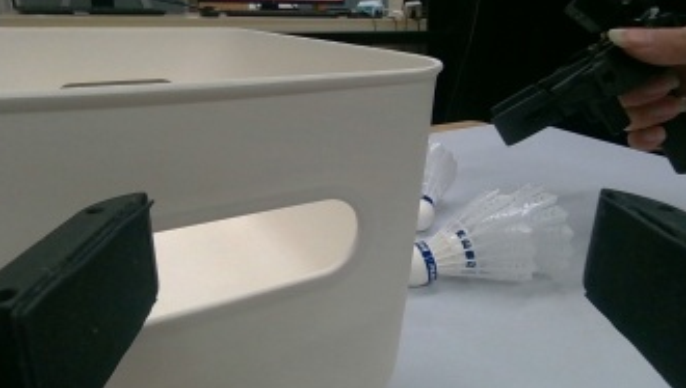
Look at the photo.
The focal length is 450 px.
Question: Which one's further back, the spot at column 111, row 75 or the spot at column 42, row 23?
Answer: The spot at column 42, row 23, it's more distant.

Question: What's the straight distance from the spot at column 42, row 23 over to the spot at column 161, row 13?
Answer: Around 40.9 cm.

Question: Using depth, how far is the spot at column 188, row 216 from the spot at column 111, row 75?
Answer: My estimate is 25.2 cm.

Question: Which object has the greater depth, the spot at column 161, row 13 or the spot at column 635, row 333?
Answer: The spot at column 161, row 13 is deeper.

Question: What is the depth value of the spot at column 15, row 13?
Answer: 122.8 cm from the camera.

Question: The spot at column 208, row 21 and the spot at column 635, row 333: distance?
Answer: Around 151.0 cm, point to point.

